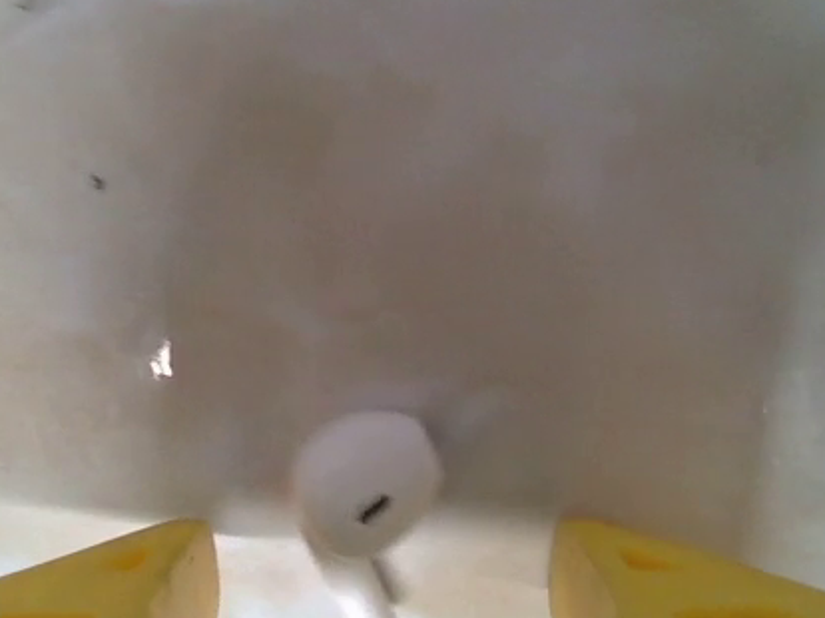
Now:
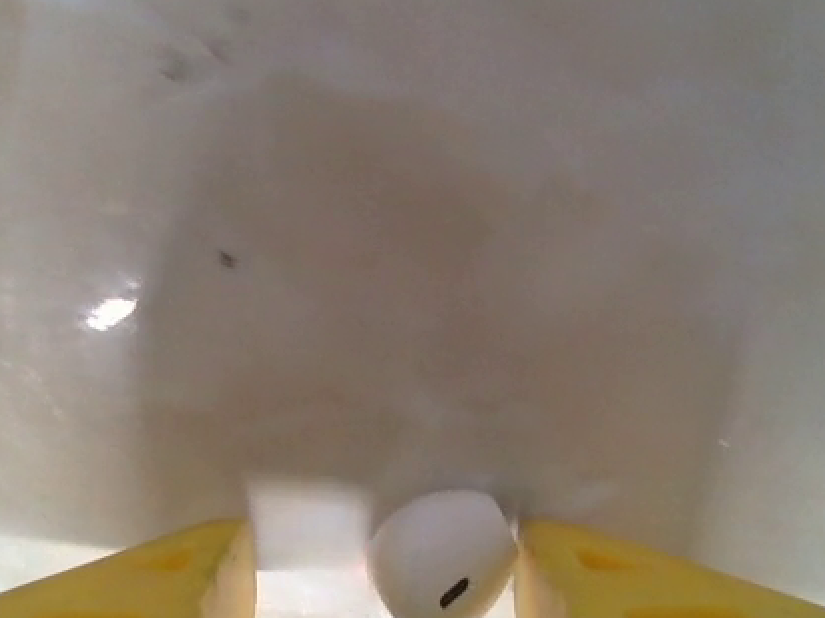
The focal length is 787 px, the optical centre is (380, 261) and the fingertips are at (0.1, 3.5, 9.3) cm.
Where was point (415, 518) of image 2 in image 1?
[330, 440]
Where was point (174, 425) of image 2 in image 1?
[74, 354]
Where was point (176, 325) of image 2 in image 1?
[60, 254]
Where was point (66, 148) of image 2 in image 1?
out of view
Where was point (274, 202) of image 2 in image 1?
[130, 121]
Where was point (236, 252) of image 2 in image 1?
[104, 174]
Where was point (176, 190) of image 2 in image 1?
[42, 118]
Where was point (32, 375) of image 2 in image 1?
out of view
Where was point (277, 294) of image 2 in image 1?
[147, 213]
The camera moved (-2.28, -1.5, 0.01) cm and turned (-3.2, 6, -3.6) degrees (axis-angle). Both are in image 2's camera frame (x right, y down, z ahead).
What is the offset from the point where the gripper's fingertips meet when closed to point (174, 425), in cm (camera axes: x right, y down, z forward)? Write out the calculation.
Same point in image 1: (74, 354)
Lens distortion: small
Without the rotation = (74, 354) rotated by (3.2, -6, 3.6) degrees = (-28, 290)
Disparity in x = -28 - 174 = -202 px
Pixels from centre = -28 - 380 = -408 px
Depth = (focal length × move right - pixels from centre × move ahead) / disparity = (787 × (-2.28) - (-408) × 0.01) / (-202) = (-1794.36 - (-4.08)) / (-202) = -1790.28 / (-202) = 8.9 cm
Right of the camera = (x - centre x) × depth / focal length = (174 - 380) × 8.9 / 787 = -2.3 cm
Down from the camera = (y - centre y) × depth / focal length = (425 - 261) × 8.9 / 787 = 1.9 cm
From the fingertips = (right, down, depth) - fingertips = (-2.3, 1.9, 8.9) - (0.1, 3.5, 9.3) = (-2.4, -1.6, -0.4) cm
Between the fingers? maybe
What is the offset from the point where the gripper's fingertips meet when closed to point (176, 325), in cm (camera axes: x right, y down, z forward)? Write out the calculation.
Same point in image 1: (60, 254)
Lens distortion: small
Without the rotation = (60, 254) rotated by (3.2, -6, 3.6) degrees = (-39, 185)
Disparity in x = -39 - 176 = -215 px
Pixels from centre = -39 - 380 = -419 px
Depth = (focal length × move right - pixels from centre × move ahead) / disparity = (787 × (-2.28) - (-419) × 0.01) / (-215) = (-1794.36 - (-4.19)) / (-215) = -1790.17 / (-215) = 8.3 cm
Right of the camera = (x - centre x) × depth / focal length = (176 - 380) × 8.3 / 787 = -2.2 cm
Down from the camera = (y - centre y) × depth / focal length = (325 - 261) × 8.3 / 787 = 0.7 cm
From the fingertips = (right, down, depth) - fingertips = (-2.2, 0.7, 8.3) - (0.1, 3.5, 9.3) = (-2.3, -2.8, -1.0) cm
Between the fingers? no
